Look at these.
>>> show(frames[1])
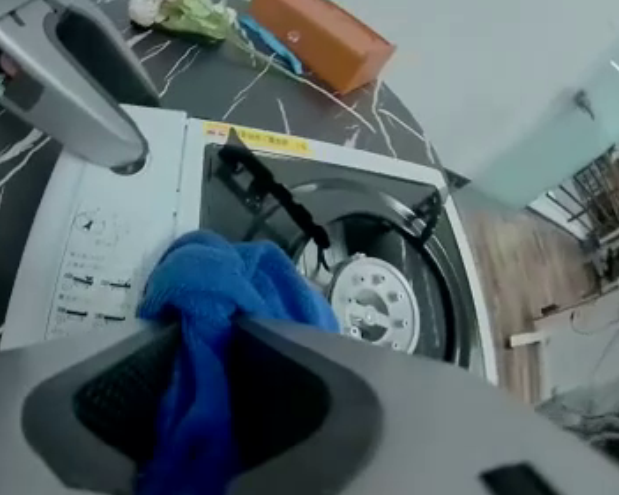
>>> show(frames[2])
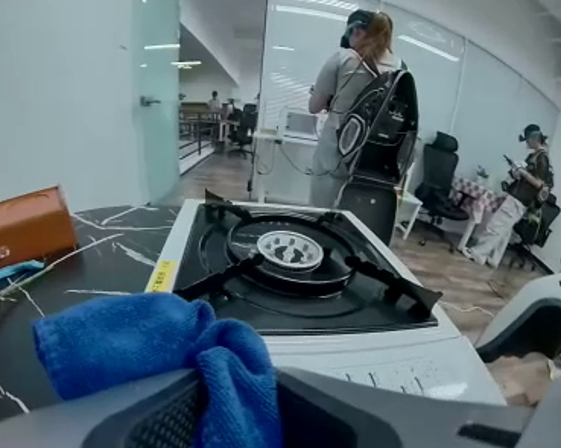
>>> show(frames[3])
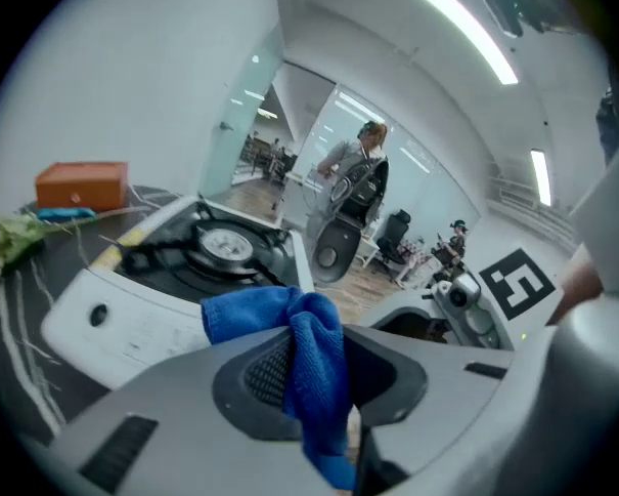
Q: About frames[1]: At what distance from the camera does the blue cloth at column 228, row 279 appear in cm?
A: 10.4cm
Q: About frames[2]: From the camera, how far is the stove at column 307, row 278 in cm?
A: 19.4cm
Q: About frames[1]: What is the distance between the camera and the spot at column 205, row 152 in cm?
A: 14.7cm
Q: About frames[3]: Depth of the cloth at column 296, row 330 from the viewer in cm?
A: 9.2cm
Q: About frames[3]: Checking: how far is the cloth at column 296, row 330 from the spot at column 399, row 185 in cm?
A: 306.9cm
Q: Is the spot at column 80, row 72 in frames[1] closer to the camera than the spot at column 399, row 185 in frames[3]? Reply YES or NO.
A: YES
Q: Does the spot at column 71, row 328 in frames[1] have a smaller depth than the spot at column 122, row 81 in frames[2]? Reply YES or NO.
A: YES
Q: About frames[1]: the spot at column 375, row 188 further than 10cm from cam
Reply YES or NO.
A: YES
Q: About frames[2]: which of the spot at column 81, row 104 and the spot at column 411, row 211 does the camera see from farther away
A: the spot at column 411, row 211
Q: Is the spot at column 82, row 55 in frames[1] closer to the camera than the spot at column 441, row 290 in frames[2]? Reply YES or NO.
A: YES
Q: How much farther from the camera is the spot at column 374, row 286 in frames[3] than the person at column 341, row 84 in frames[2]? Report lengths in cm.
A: 124.8cm
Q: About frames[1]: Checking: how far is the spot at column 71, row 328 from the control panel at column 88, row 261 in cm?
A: 3.2cm
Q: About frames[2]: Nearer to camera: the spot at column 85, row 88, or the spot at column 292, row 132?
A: the spot at column 85, row 88
